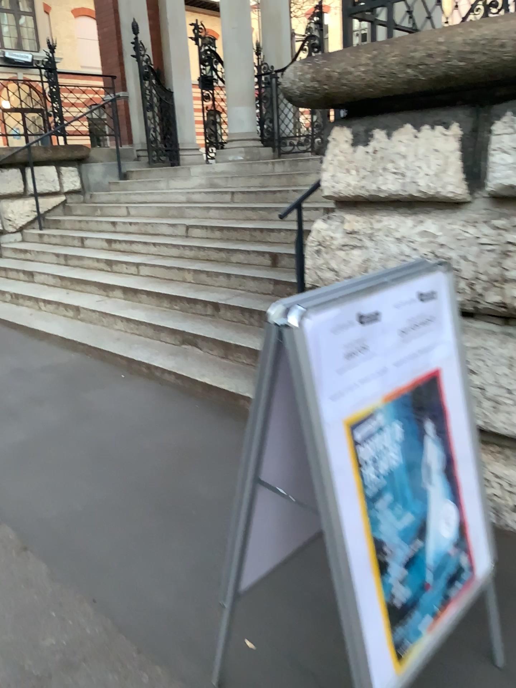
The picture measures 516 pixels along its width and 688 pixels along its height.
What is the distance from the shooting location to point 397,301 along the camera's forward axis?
1.25 meters

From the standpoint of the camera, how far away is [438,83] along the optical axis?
6.86 ft

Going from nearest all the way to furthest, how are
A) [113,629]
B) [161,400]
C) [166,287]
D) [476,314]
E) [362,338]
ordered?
1. [362,338]
2. [113,629]
3. [476,314]
4. [161,400]
5. [166,287]

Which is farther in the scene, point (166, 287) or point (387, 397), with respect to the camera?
point (166, 287)

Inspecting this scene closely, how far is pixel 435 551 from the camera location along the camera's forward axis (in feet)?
4.86

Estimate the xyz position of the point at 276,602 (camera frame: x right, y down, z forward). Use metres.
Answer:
(0.07, 0.88, 1.90)

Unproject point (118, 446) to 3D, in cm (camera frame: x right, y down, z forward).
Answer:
(-72, 57, 297)

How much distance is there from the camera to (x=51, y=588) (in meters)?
2.02

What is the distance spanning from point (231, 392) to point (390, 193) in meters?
1.58

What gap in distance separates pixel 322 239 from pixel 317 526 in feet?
4.48

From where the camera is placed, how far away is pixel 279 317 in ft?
3.71

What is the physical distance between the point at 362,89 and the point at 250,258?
8.22 feet

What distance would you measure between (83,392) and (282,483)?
2.59 meters

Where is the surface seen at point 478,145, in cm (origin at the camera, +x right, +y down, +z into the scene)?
(80, -69, 206)

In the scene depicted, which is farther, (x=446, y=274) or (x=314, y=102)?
(x=314, y=102)

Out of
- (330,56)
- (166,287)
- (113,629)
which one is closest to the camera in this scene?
(113,629)

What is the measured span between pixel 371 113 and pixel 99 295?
10.5ft

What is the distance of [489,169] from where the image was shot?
2.05m

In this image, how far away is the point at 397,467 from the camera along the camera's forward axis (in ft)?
4.29

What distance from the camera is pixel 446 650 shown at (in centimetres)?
171

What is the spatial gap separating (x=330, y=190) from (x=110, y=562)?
68.8 inches

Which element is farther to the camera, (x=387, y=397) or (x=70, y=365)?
(x=70, y=365)

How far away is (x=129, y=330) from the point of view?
4496mm
